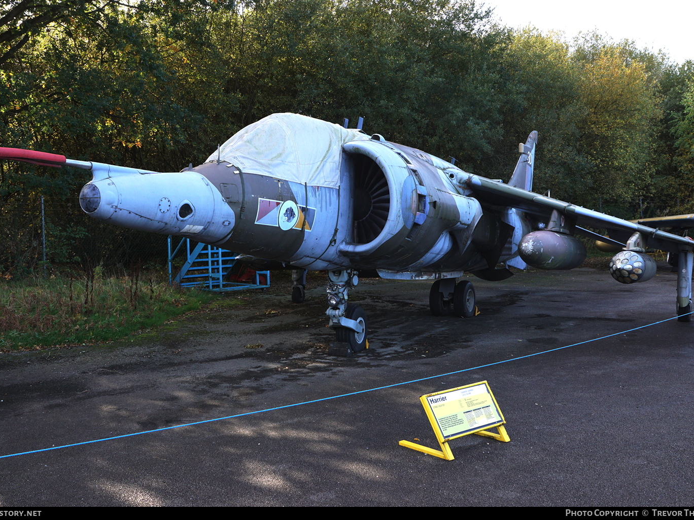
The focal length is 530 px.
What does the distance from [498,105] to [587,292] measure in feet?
27.7

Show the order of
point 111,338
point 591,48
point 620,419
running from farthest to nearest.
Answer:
1. point 591,48
2. point 111,338
3. point 620,419

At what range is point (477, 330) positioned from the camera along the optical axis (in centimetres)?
979

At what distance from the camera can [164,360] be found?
25.0 ft

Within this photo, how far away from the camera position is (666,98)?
111ft

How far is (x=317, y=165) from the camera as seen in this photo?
7207 mm

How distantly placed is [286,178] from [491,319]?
19.9 feet

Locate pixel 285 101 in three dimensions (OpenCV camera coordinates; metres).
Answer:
(-1.95, -5.05, 17.07)

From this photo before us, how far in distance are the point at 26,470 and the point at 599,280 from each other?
17.7m

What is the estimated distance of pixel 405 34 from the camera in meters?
19.8

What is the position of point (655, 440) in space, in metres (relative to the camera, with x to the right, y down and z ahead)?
(2.62, 1.54, 4.53)

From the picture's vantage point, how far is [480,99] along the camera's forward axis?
1936 cm

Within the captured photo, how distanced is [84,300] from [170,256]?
4459mm

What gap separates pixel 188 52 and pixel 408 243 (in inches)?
473

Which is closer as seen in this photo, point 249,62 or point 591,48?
point 249,62

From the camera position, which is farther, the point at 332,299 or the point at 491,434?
the point at 332,299

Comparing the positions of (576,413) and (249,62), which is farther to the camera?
(249,62)

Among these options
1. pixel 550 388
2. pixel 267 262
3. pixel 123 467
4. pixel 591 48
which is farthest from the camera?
pixel 591 48

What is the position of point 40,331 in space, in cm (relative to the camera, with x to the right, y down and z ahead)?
(-501, 118, 881)

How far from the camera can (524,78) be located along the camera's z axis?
892 inches

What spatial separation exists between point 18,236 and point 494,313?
11.5 m

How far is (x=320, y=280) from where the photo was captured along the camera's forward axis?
18.4m

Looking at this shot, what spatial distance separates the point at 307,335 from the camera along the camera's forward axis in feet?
30.3
